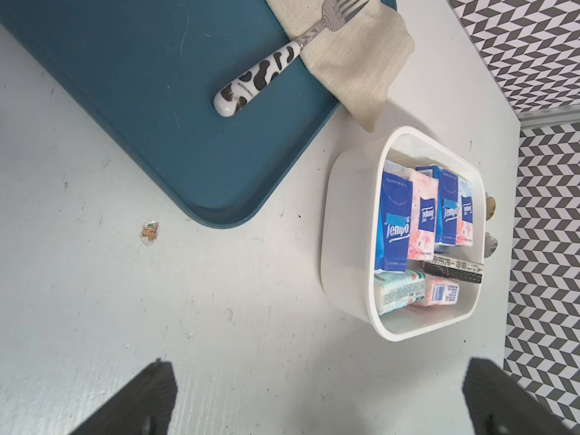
I need to line up with the white storage box @ [354, 181]. How far sideways? A rough figure will do.
=> 5 cm to the right
Estimate the left/right move needed to align the gripper with the fork @ [345, 4]. A rough figure will do.
=> 4 cm to the right
As seen by the hand camera, should the hand move up or down to line up on the fork @ [345, 4]?
=> up
Is the blue tray @ [143, 51] right of the gripper or left of it?
=> left
how far ahead of the gripper tips is the blue tray @ [143, 51] along its axis
A rough figure will do.
=> 13 cm
How far ahead along the tool axis is the fork @ [345, 4] from the TCP? A rough figure will do.
=> 26 cm
How much approach distance remains between the fingertips and the white storage box @ [354, 181]? A rough figure will do.
=> 17 cm
